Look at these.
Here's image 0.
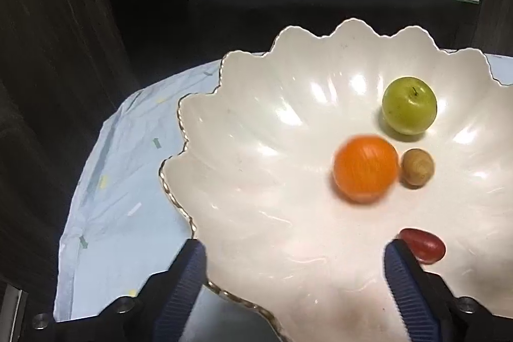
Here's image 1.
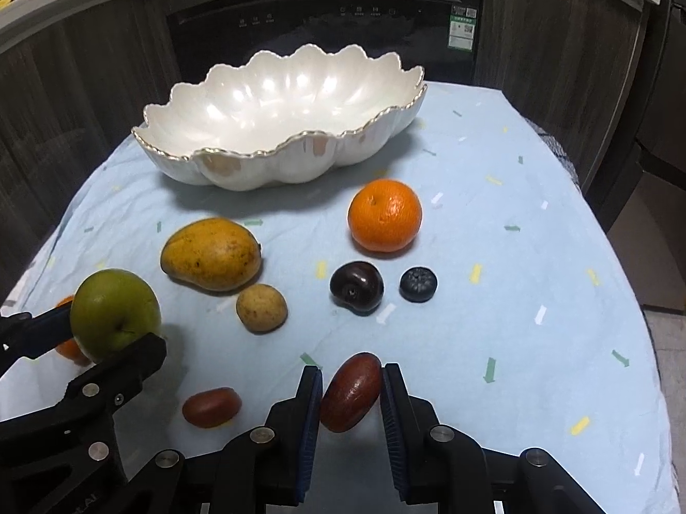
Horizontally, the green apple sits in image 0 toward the right.
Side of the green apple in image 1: left.
